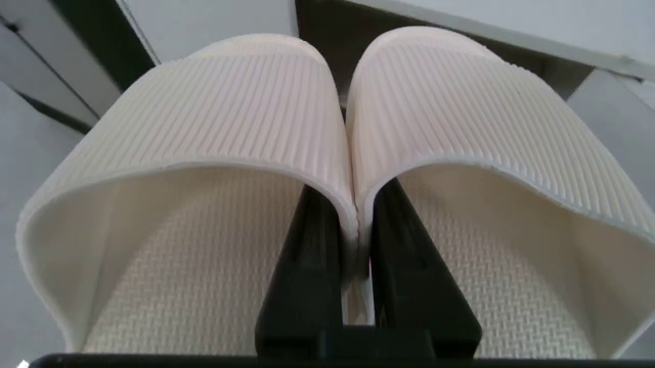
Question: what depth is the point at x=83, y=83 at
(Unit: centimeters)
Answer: 69.9

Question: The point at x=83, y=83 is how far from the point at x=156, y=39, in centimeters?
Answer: 36.3

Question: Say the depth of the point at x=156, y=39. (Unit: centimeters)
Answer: 46.2

